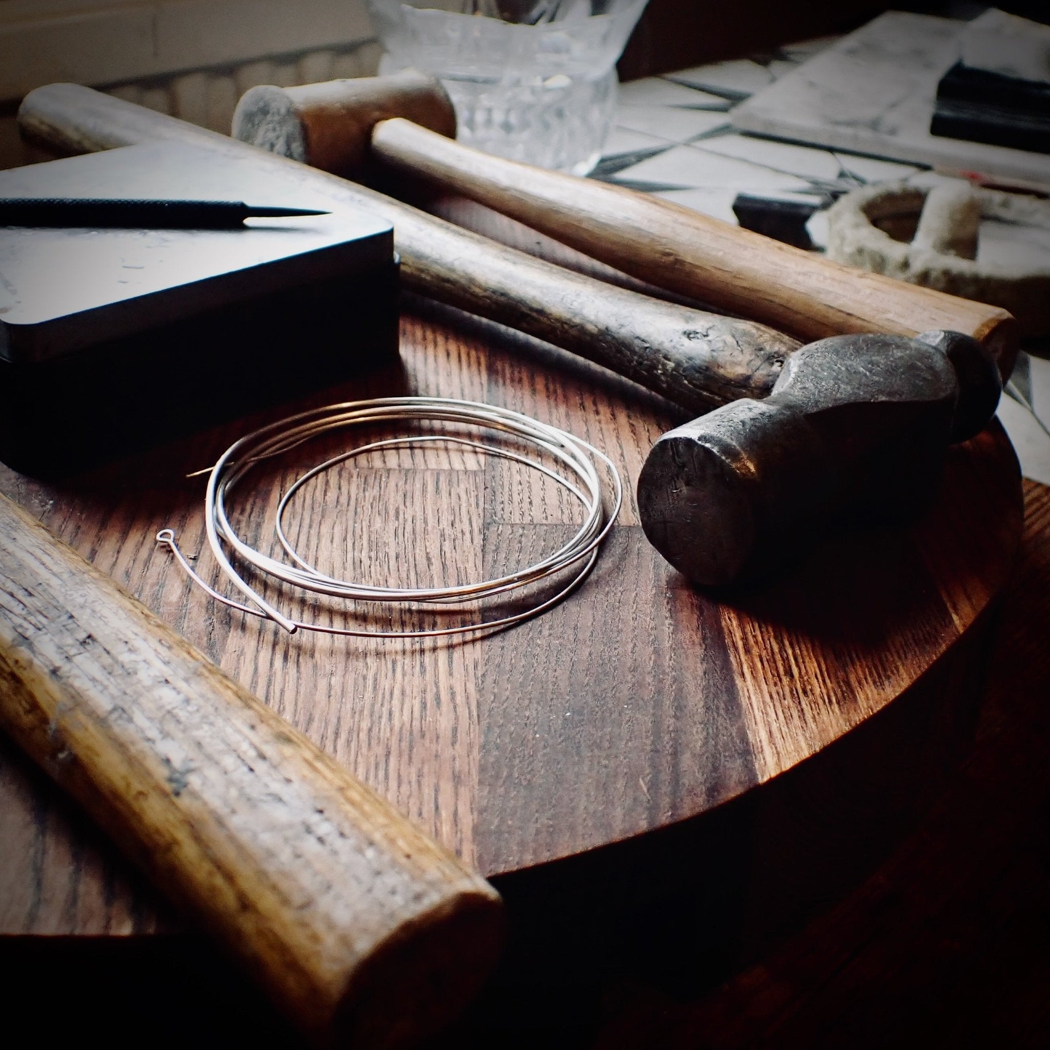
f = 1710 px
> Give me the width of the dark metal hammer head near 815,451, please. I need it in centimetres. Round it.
4
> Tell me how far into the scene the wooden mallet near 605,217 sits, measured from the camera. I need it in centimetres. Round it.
50
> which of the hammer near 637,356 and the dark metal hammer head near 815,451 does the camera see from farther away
hammer
